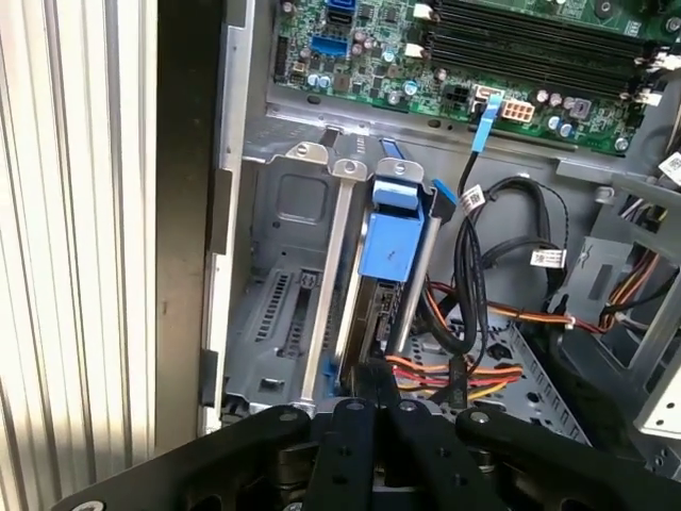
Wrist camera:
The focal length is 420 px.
Input: How much greater is the camera distance to the drive cage seen at (279, 278) than to point (250, 485)?
Output: 0.220m
Input: Point (67, 35) — depth?
Output: 0.287m
Input: Okay, how far behind point (519, 433) does point (149, 135) sit?
Output: 0.037m
Input: Distance of the drive cage seen at (279, 278) relative to point (519, 433)?
Output: 0.239m
Input: As seen in the photo, which lies farther from the camera: point (249, 62) or point (445, 285)?
Output: point (445, 285)
Input: Is point (566, 234) out past 0.1m from the camera? Return a boolean.
Output: true
Input: how far is it point (445, 285) to point (149, 135)
Output: 0.244m
Input: How far is point (566, 234) to point (250, 485)?
Output: 0.272m
